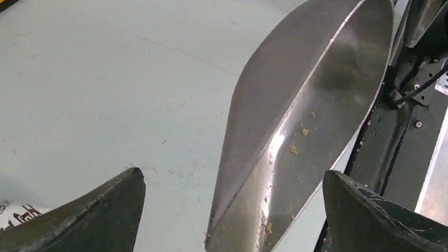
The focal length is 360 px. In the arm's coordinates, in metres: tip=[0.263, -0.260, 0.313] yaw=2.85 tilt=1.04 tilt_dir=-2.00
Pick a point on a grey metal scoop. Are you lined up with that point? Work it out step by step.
Grey metal scoop: pixel (331, 66)
Where the gripper would land, going straight down: (229, 177)
Offset right in the picture ≈ 0.054 m
Offset up in the picture ≈ 0.055 m
Picture right, in the arm's axes = (cos(yaw), sin(yaw)) = (cos(2.85), sin(2.85)) = (-0.958, 0.287)
Picture up, in the arm's axes = (-sin(yaw), cos(yaw)) = (-0.287, -0.958)
Move = offset right × picture right + offset up × picture up = 0.054 × (-0.958, 0.287) + 0.055 × (-0.287, -0.958) = (-0.068, -0.037) m
Target = tip + move = (0.263, -0.260) + (-0.068, -0.037) = (0.195, -0.297) m
Length of the move = √((-0.068)² + (-0.037)²) = 0.077 m
Lined up (within 0.02 m)? 0.077 ≥ 0.02, so no
